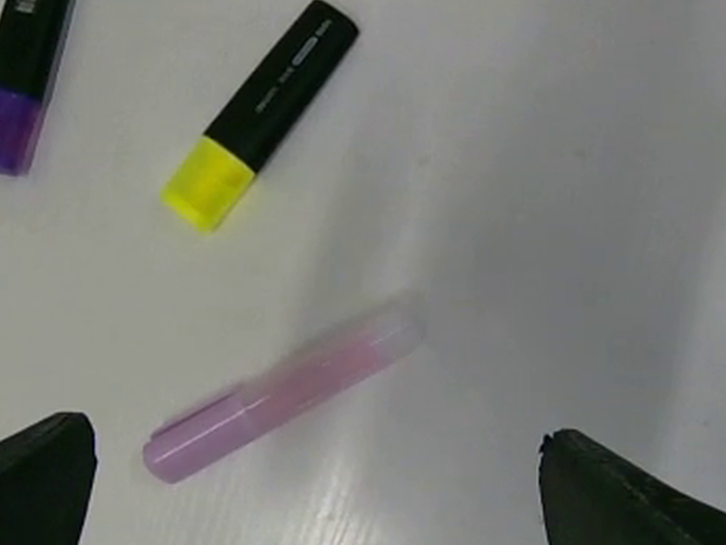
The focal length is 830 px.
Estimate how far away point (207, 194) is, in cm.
32.8
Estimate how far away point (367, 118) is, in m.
0.34
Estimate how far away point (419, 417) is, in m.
0.33
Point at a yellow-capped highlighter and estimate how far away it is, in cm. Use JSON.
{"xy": [257, 118], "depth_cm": 32.8}
